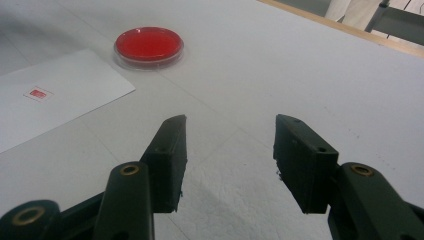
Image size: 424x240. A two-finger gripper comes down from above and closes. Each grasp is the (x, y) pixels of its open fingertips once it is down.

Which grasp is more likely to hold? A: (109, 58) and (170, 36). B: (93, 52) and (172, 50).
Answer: A

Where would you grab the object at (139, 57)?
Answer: [[111, 53], [187, 48]]

